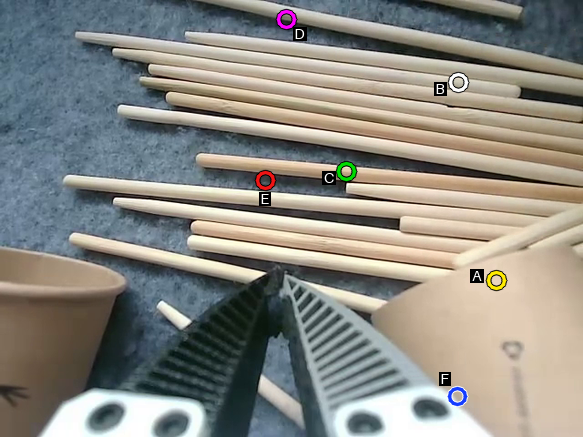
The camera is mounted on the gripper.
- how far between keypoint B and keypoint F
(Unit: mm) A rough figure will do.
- 116 millimeters
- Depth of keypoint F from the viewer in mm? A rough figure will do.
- 82 millimeters
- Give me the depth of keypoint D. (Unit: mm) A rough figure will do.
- 177 millimeters
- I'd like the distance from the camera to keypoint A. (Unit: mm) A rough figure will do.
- 89 millimeters
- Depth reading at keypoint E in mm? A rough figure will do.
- 163 millimeters
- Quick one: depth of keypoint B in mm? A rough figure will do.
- 153 millimeters
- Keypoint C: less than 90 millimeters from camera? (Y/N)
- N
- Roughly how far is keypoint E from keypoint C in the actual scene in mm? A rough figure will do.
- 32 millimeters
